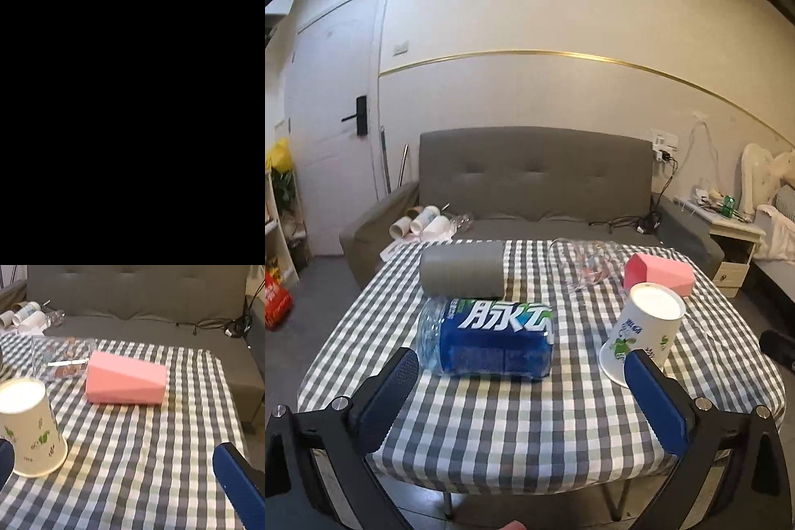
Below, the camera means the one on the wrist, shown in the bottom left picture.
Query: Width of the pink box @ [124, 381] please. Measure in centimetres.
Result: about 6.0 centimetres
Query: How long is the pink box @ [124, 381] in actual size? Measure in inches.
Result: about 3.8 inches
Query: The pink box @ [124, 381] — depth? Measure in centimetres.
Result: about 28.3 centimetres
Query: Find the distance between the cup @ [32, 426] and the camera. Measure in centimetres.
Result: about 19.3 centimetres
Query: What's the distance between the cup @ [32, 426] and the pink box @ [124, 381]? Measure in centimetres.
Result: about 12.7 centimetres
